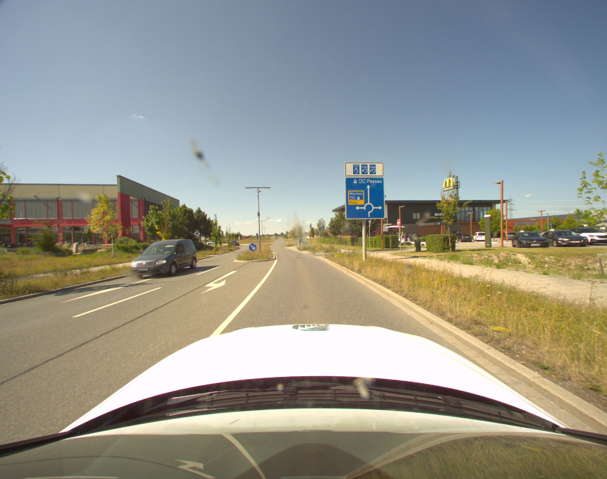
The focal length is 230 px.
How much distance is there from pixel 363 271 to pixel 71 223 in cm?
5255

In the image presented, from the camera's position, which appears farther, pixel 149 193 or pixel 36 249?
pixel 149 193

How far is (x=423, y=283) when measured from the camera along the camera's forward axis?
253 inches

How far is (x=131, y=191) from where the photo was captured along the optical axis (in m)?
38.2

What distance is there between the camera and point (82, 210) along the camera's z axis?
129ft

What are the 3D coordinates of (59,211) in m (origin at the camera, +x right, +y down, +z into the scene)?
(-42.57, -4.58, 38.99)

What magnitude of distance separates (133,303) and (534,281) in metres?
11.3

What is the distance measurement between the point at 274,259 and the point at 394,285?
12666 mm

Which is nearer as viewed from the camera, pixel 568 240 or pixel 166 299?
pixel 166 299

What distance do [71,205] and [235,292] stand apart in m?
50.9

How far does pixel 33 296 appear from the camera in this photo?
746 centimetres

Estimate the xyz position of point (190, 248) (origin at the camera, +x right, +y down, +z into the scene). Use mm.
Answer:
(-6819, 565, 13145)

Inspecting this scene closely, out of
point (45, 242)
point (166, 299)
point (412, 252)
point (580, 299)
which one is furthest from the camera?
point (45, 242)

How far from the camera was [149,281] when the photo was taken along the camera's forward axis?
9752 mm

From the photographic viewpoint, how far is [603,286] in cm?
574

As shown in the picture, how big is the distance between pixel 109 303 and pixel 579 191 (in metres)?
17.9

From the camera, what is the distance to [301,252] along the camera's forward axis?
96.3 feet

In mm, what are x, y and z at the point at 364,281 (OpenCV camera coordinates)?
(2055, 1542, 8259)

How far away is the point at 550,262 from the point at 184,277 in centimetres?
1981

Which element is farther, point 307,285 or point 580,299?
point 307,285

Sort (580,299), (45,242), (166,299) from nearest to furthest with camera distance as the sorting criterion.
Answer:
1. (580,299)
2. (166,299)
3. (45,242)

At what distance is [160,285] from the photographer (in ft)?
27.9

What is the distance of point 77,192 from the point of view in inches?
1550
